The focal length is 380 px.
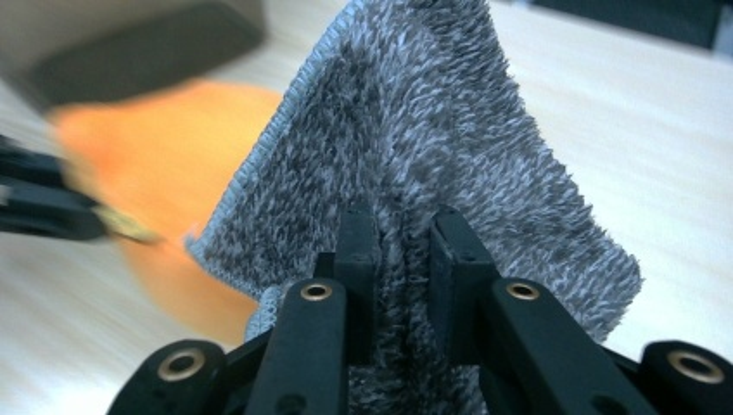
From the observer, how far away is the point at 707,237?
0.246 metres

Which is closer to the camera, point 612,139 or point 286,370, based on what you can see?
point 286,370

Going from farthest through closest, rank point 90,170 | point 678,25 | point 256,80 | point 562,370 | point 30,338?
point 678,25, point 256,80, point 30,338, point 90,170, point 562,370

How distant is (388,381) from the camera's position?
92 millimetres

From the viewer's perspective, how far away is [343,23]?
95mm

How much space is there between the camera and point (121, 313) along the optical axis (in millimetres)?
214

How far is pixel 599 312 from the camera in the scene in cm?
13.2

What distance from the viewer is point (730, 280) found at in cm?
22.9

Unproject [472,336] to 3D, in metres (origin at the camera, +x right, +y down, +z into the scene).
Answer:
(0.023, 0.027, 0.079)

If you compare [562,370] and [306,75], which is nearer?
[562,370]

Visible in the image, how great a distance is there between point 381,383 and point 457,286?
3.4 centimetres

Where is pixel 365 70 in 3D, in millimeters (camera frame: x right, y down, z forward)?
(0, -36, 97)

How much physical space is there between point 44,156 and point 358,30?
15.6 centimetres

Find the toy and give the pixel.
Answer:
[173, 165]

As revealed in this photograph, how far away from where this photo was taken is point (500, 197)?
12.5 cm

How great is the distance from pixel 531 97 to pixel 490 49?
241 millimetres

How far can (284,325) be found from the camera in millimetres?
62

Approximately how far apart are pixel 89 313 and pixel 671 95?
1.539 feet
